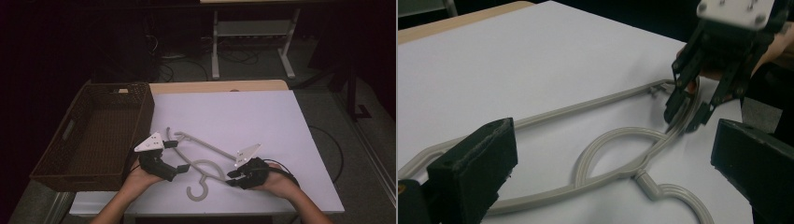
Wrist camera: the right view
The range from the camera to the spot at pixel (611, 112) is 27 cm.
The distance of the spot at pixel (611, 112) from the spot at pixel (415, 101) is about 23 cm.
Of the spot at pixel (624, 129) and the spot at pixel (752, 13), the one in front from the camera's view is the spot at pixel (752, 13).
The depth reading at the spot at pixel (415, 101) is 23 cm.
